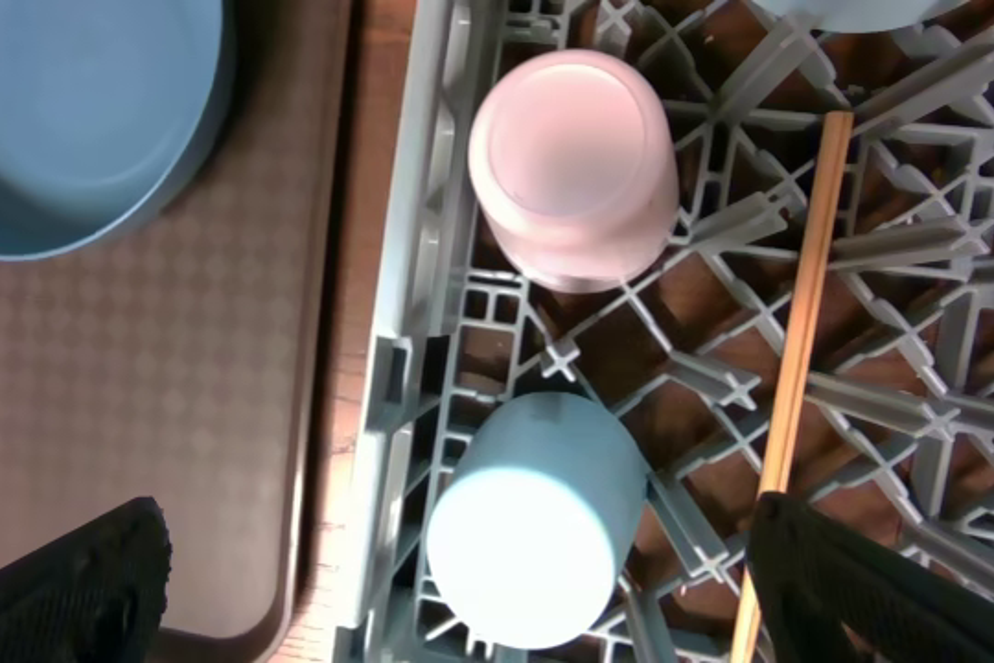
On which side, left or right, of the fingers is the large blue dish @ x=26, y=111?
Left, no doubt.
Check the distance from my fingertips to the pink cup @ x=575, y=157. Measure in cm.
11.8 centimetres, roughly.
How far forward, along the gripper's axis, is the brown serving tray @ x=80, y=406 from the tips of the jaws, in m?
Around 0.197 metres forward.
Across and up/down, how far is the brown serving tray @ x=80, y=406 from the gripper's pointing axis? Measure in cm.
It's 19.5 centimetres to the left and 9.8 centimetres down in the gripper's frame.
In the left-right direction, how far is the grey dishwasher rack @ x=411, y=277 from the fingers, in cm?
Maybe 1.1 centimetres to the left.
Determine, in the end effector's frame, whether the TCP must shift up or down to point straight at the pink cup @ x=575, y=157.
In the gripper's frame, pointing straight at the pink cup @ x=575, y=157 requires the gripper to move up.
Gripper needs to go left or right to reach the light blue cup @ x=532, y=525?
Should be right.
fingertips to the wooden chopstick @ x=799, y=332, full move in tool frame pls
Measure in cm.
Measured from the fingertips in the gripper's frame, the wooden chopstick @ x=799, y=332 lies 13.9 centimetres to the right, 2.7 centimetres down and 14.1 centimetres forward.
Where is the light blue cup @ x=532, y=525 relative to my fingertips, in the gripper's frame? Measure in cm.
In the gripper's own frame, the offset from the fingertips to the light blue cup @ x=532, y=525 is 2.6 centimetres to the right, 5.7 centimetres down and 6.6 centimetres forward.
